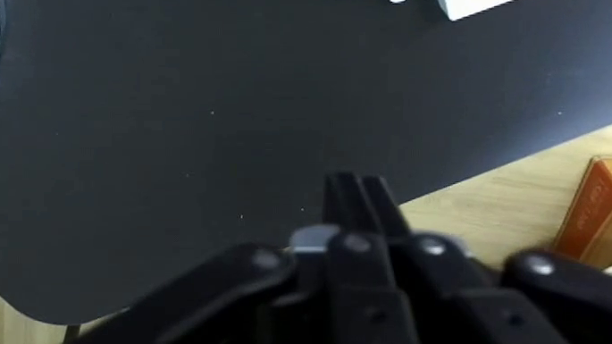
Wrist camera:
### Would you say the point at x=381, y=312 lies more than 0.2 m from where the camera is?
no

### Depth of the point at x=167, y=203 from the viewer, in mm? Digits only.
550

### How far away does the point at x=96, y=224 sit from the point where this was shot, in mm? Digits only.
559

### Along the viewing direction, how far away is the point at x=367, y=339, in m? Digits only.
0.094

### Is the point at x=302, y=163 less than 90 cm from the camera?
yes

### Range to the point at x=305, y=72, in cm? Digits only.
48.4

